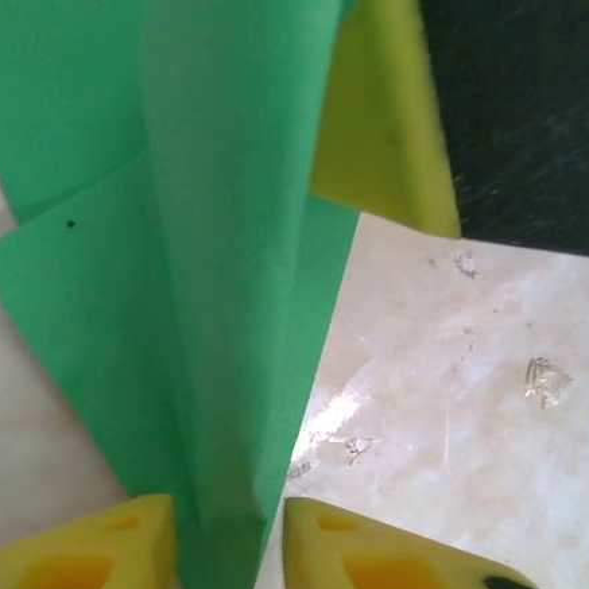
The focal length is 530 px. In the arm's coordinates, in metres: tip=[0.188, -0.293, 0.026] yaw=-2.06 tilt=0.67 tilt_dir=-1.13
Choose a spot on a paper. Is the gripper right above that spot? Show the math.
Paper: at (170, 293)
Where the gripper would land: (218, 514)
Error right in the picture ≈ -0.008 m
Error up in the picture ≈ 0.041 m
Picture right, in the arm's axes = (cos(yaw), sin(yaw)) = (cos(-2.06), sin(-2.06)) = (-0.470, -0.883)
Picture up, in the arm's axes = (-sin(yaw), cos(yaw)) = (0.883, -0.470)
Move = error right × picture right + error up × picture up = -0.008 × (-0.470, -0.883) + 0.041 × (0.883, -0.470) = (0.040, -0.012) m
Goal = tip + move = (0.188, -0.293) + (0.040, -0.012) = (0.228, -0.305) m
Distance to move = √(0.040² + (-0.012)²) = 0.042 m
Lined up (within 0.02 m)? 0.042 ≥ 0.02, so no
